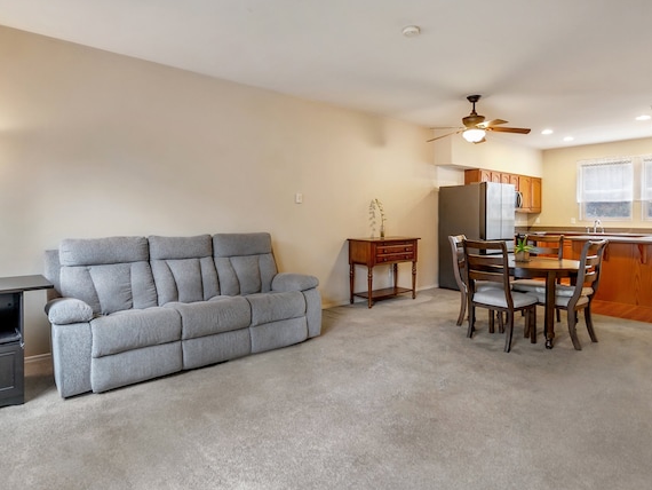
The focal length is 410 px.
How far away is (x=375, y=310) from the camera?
16.1 feet

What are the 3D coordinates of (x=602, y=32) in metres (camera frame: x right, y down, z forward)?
(2.05, -1.57, 2.99)

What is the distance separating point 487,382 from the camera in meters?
2.83

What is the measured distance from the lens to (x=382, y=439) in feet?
7.00

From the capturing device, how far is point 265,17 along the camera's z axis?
9.33ft

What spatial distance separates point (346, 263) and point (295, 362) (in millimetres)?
2231

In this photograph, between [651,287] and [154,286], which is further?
[651,287]

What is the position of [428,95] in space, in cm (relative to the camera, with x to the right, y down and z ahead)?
(115, -169, 459)

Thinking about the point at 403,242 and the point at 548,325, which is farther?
the point at 403,242

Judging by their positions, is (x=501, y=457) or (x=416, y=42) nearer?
(x=501, y=457)

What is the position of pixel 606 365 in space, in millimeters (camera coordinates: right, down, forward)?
(2134, 915, 3127)

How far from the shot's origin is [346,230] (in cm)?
530

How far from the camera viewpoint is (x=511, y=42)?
3206mm

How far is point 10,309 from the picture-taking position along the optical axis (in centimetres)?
286

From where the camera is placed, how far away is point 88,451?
204 cm

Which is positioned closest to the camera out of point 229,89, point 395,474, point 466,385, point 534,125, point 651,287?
point 395,474

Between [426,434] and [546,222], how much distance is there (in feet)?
24.0

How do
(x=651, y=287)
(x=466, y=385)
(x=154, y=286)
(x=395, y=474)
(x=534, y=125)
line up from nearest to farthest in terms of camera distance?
1. (x=395, y=474)
2. (x=466, y=385)
3. (x=154, y=286)
4. (x=651, y=287)
5. (x=534, y=125)

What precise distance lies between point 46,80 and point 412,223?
4.67 meters

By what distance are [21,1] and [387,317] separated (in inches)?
161

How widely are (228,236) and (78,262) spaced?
1279 millimetres

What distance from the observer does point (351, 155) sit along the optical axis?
5285mm

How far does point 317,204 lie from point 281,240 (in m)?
0.67
